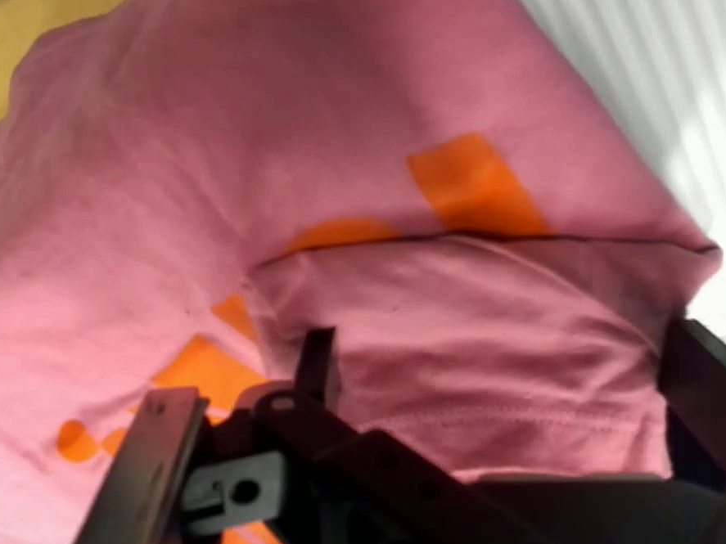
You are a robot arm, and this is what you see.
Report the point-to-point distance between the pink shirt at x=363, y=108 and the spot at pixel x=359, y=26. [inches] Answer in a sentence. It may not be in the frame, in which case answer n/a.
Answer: The Euclidean distance from the pink shirt at x=363, y=108 to the spot at pixel x=359, y=26 measures 0.6 inches.
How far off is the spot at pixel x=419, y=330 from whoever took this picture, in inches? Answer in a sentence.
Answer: Measured from the camera, the spot at pixel x=419, y=330 is 5.8 inches away.
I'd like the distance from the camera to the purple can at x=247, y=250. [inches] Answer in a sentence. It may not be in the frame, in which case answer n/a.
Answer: n/a
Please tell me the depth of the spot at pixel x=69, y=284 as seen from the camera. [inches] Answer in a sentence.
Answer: Seen from the camera, the spot at pixel x=69, y=284 lies at a depth of 6.0 inches.
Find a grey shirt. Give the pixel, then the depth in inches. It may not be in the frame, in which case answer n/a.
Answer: n/a
